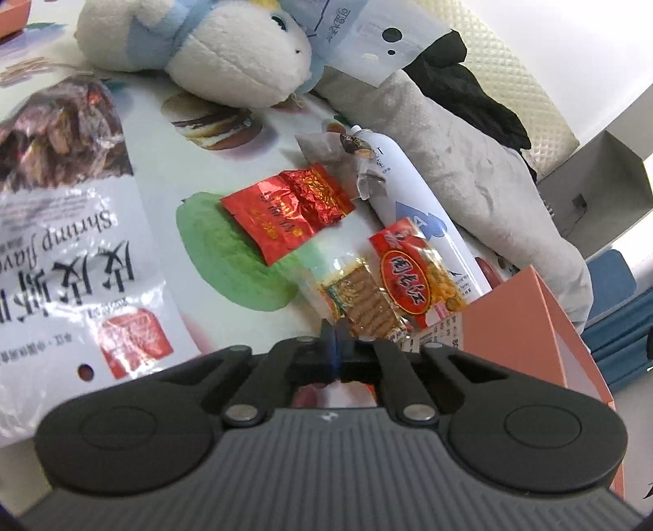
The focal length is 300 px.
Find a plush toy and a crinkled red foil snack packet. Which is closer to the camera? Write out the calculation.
Plush toy: pixel (232, 52), depth ≈ 17.6 cm
Crinkled red foil snack packet: pixel (282, 210), depth ≈ 21.1 cm
Comparison: 17.6 < 21.1
Closer to the camera: plush toy
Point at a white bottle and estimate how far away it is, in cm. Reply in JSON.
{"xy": [411, 198], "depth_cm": 26.0}
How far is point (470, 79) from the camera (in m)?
0.586
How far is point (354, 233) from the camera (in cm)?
25.9
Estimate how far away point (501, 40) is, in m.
1.144
